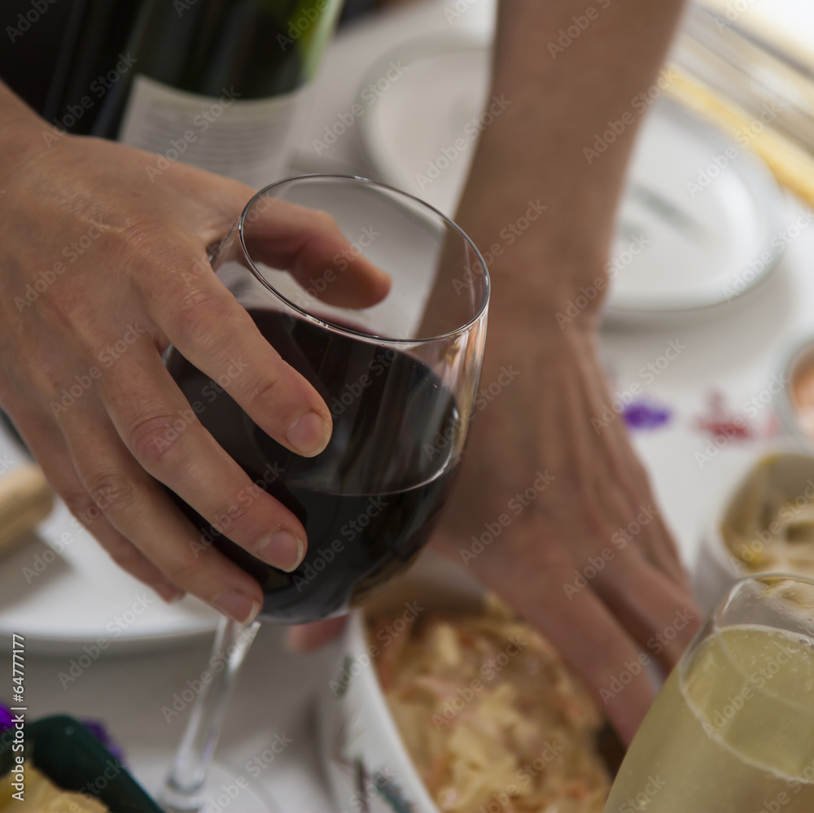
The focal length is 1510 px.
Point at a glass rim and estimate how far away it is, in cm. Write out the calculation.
Location: (342, 326)
Edge pixels: (242, 214), (486, 307)
Size in pixels = √((486 - 242)² + (307 - 214)²) = 261 px
Actual size ≈ 7.0 cm
Depth = focal length × actual size / size in pixels = 1510 × 7.0 / 261 = 40.5 cm
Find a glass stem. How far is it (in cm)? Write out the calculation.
Location: (207, 714)
Edge pixels: (177, 809), (238, 623)
Size in pixels = √((238 - 177)² + (809 - 623)²) = 196 px
Actual size ≈ 6.0 cm
Depth = focal length × actual size / size in pixels = 1510 × 6.0 / 196 = 46.2 cm
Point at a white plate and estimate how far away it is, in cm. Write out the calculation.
Location: (655, 194)
Edge pixels: (365, 84), (779, 253)
Size in pixels = √((779 - 365)² + (253 - 84)²) = 447 px
Actual size ≈ 24.0 cm
Depth = focal length × actual size / size in pixels = 1510 × 24.0 / 447 = 81.1 cm
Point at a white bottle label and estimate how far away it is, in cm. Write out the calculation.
Location: (212, 131)
Edge pixels: (124, 116), (291, 144)
Size in pixels = √((291 - 124)² + (144 - 116)²) = 169 px
Actual size ≈ 6.7 cm
Depth = focal length × actual size / size in pixels = 1510 × 6.7 / 169 = 59.9 cm
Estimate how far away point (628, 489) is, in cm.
58.3
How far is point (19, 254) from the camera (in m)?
0.421
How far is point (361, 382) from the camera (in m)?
0.391
